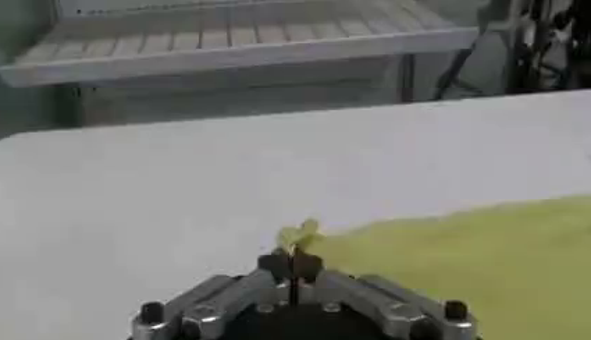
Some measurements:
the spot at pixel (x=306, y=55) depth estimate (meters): 0.856
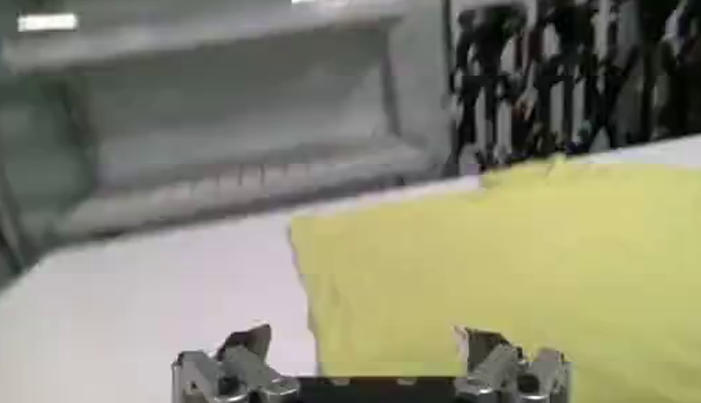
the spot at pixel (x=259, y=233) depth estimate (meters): 0.479
